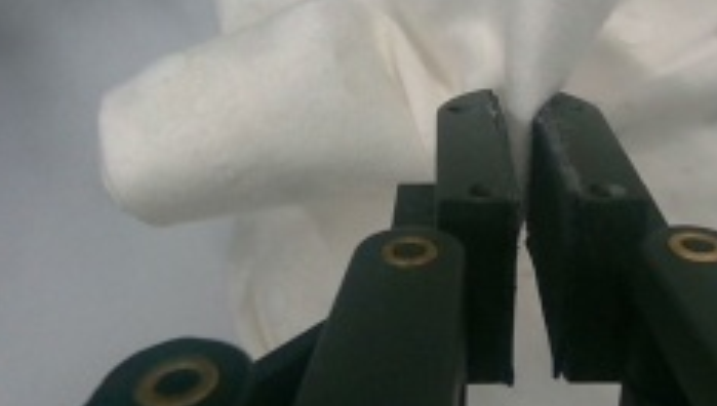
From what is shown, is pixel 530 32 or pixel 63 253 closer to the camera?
pixel 530 32

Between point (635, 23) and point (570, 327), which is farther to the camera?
point (635, 23)

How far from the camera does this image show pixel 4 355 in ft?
0.728

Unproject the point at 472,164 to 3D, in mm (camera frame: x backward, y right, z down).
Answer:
(-88, 15, -5)

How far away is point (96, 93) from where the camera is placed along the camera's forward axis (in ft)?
0.807

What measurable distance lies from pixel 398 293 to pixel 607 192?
0.029 metres

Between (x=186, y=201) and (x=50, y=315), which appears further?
(x=50, y=315)

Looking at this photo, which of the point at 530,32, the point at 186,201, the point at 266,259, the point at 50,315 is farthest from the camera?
the point at 50,315

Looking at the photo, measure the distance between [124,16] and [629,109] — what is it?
186mm

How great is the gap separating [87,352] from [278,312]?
0.064 metres

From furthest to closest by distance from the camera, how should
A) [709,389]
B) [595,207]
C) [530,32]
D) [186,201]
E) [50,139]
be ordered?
[50,139]
[186,201]
[530,32]
[595,207]
[709,389]

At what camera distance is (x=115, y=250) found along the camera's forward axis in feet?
0.714

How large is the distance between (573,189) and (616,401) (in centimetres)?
7.3

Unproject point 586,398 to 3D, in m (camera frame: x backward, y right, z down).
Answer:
(-0.136, 0.047, 0.041)

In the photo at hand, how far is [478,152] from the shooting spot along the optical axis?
90 mm

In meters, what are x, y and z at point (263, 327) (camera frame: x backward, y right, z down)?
(-0.184, -0.024, 0.032)

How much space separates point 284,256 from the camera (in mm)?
185

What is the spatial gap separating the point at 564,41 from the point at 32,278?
19.2 cm

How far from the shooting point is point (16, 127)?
0.844ft

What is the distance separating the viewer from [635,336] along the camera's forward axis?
0.246 ft

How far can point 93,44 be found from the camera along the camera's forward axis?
0.839ft

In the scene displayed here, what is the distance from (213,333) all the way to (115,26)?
12.7 centimetres

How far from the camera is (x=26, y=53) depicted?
27.0cm
